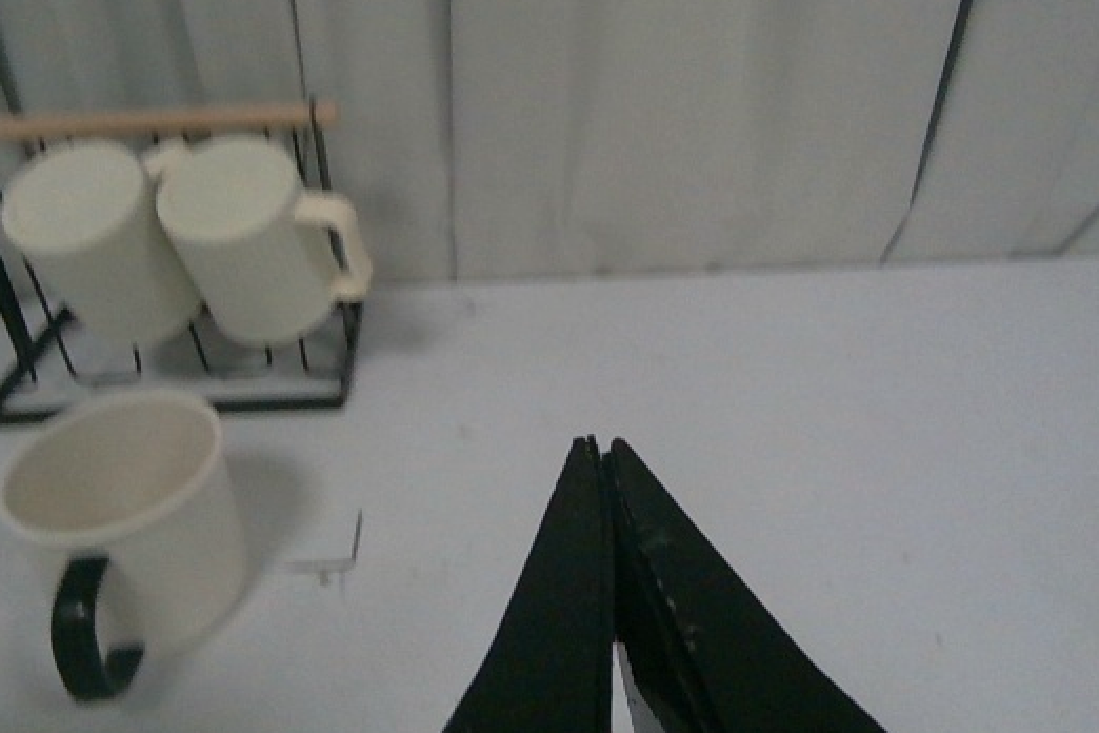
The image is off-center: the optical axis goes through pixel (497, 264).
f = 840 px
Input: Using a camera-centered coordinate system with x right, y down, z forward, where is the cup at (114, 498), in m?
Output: (-0.189, 0.115, 0.412)
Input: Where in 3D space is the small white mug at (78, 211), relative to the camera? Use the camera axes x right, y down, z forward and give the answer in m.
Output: (-0.216, -0.027, 0.430)
